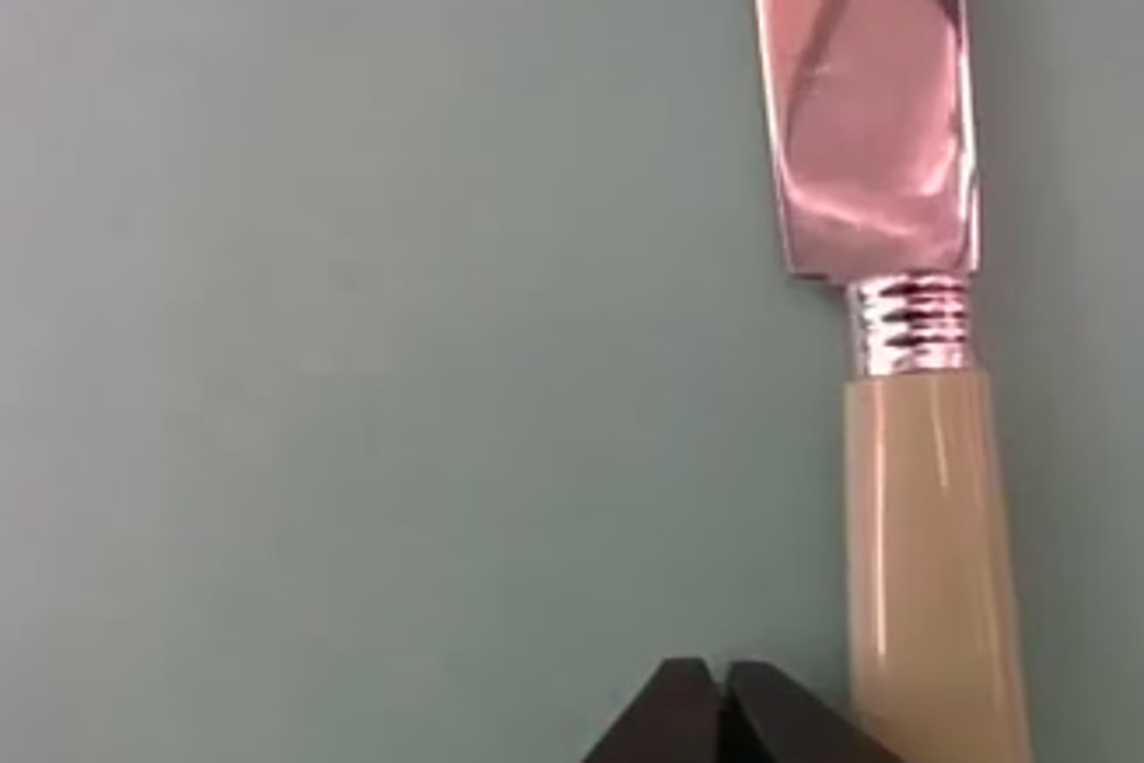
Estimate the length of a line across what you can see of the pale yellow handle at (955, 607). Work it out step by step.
Actual size ≈ 1.4 cm
Endpoints: (850, 619), (1013, 601)
Size in the image = √((1013 - 850)² + (619 - 601)²) = 164 px
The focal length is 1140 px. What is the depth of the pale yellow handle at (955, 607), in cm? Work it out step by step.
Distance = focal length · actual size / size in the image = 1140 · 1.4 / 164 = 9.7 cm
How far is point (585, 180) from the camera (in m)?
0.107
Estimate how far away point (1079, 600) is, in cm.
10.2
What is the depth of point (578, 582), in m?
0.107
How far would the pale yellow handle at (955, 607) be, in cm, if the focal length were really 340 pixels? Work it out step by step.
Distance = focal length · actual size / size in the image = 340 · 1.4 / 164 = 2.9 cm
